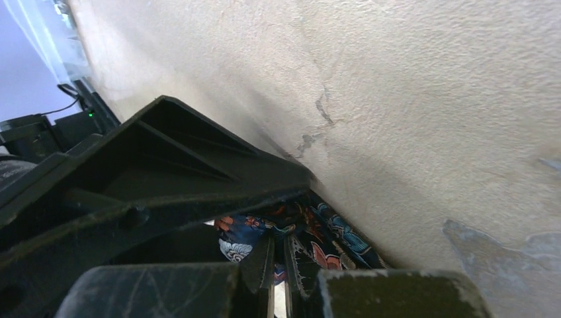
From where the picture was taken, the point at (x=129, y=63) is about 280 millimetres away.
Between the point at (x=324, y=281) and the point at (x=243, y=199), the greater distance from the camera belongs to the point at (x=243, y=199).
Checking the point at (x=366, y=154) against the point at (x=260, y=288), the farther from the camera turns out to be the point at (x=366, y=154).
In this image, the depth of the point at (x=494, y=212) is roughly 86 millimetres.
The scene depth at the point at (x=62, y=134) is 457 millimetres.
